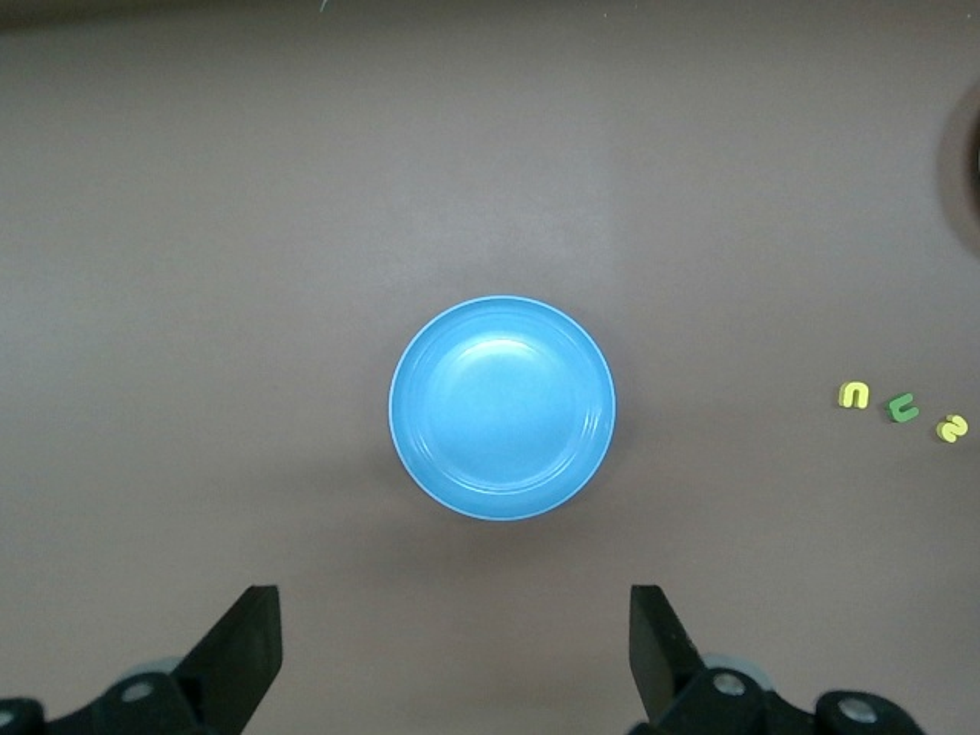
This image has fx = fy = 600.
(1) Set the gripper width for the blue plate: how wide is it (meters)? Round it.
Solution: about 0.20 m
